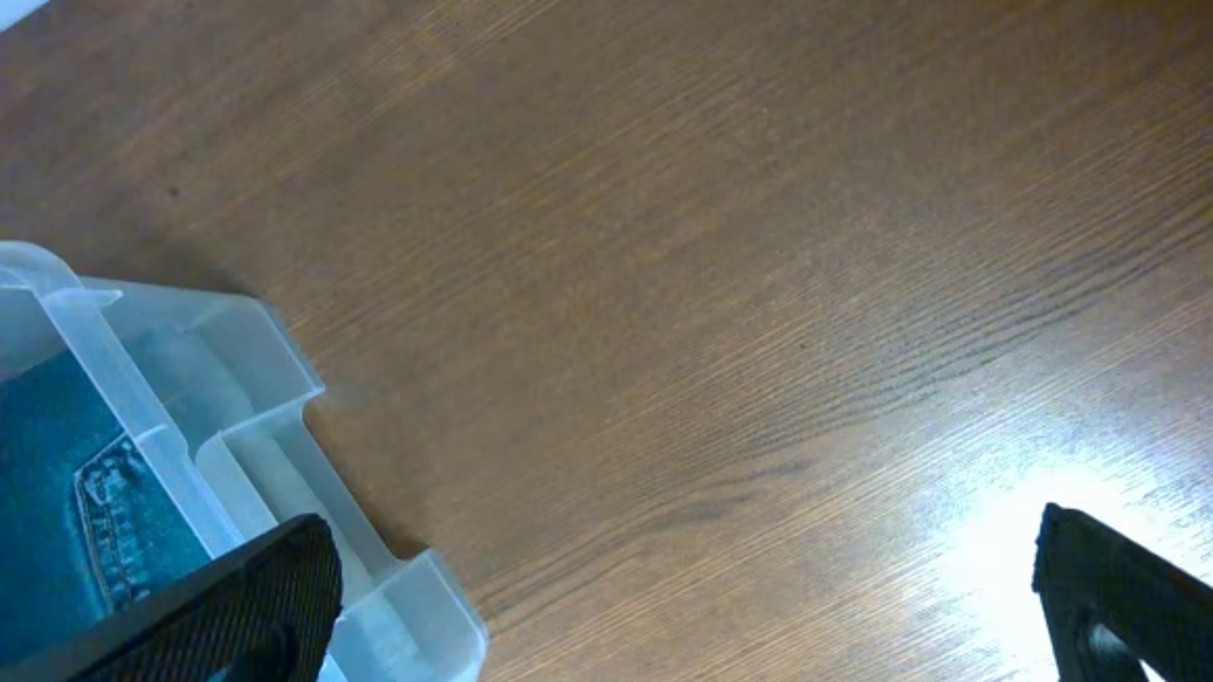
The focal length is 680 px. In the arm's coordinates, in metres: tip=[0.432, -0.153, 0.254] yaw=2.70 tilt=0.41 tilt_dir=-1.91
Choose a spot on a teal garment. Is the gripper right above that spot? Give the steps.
Teal garment: pixel (98, 541)
Where the gripper would land: (684, 363)
Offset right in the image ≈ -0.239 m
Offset up in the image ≈ -0.066 m
Image right, in the arm's axes = (cos(yaw), sin(yaw)) = (cos(2.70), sin(2.70)) = (-0.904, 0.427)
Image up, in the arm's axes = (-sin(yaw), cos(yaw)) = (-0.427, -0.904)
Move = offset right × image right + offset up × image up = -0.239 × (-0.904, 0.427) + (-0.066) × (-0.427, -0.904) = (0.244, -0.042) m
New position = tip + move = (0.432, -0.153) + (0.244, -0.042) = (0.676, -0.195) m
Distance to move = √(0.244² + (-0.042)²) = 0.248 m
Lined up (within 0.02 m)? 0.248 ≥ 0.02, so no
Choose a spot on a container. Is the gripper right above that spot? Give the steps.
Container: pixel (192, 361)
Where the gripper would land: (684, 363)
Offset right in the image ≈ -0.223 m
Offset up in the image ≈ 0.004 m
Image right, in the arm's axes = (cos(yaw), sin(yaw)) = (cos(2.70), sin(2.70)) = (-0.904, 0.427)
Image up, in the arm's axes = (-sin(yaw), cos(yaw)) = (-0.427, -0.904)
Move = offset right × image right + offset up × image up = -0.223 × (-0.904, 0.427) + 0.004 × (-0.427, -0.904) = (0.200, -0.099) m
New position = tip + move = (0.432, -0.153) + (0.200, -0.099) = (0.632, -0.252) m
Distance to move = √(0.200² + (-0.099)²) = 0.223 m
Lined up (within 0.02 m)? 0.223 ≥ 0.02, so no
